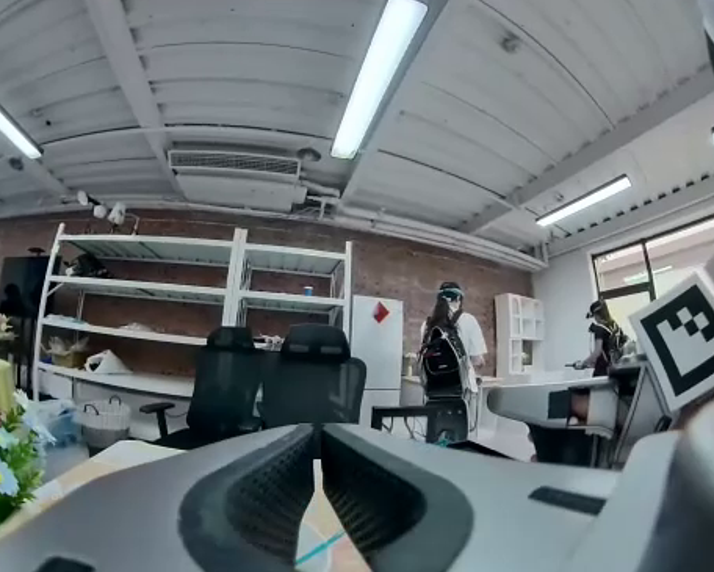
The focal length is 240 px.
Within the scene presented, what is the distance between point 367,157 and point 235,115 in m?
1.22

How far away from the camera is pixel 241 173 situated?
79.98 inches

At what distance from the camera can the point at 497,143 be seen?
2.01m

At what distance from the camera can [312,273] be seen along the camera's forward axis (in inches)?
103.88

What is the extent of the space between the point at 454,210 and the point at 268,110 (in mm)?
2577

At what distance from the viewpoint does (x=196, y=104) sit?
1455mm

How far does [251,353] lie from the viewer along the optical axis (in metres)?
1.34

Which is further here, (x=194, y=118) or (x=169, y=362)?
(x=169, y=362)

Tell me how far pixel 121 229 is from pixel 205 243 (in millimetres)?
1015

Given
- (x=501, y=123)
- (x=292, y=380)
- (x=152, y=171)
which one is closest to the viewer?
(x=292, y=380)

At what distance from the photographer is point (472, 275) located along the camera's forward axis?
356.8cm

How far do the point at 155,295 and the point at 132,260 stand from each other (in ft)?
2.22

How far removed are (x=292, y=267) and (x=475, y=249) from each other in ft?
8.75

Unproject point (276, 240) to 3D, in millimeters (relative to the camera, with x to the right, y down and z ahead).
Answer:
(-925, -545, 2631)

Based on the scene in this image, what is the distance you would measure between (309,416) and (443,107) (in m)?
2.39

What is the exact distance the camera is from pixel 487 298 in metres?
3.58

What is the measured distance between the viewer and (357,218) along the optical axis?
2.74 meters

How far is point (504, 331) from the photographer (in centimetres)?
333.1

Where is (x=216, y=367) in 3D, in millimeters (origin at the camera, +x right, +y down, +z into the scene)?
(-863, 503, 1244)

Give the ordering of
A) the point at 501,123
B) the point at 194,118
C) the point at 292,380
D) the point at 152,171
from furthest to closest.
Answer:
1. the point at 152,171
2. the point at 501,123
3. the point at 194,118
4. the point at 292,380

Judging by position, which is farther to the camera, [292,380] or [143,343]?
[143,343]

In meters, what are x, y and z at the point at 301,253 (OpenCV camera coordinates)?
(-0.490, -0.301, 2.067)
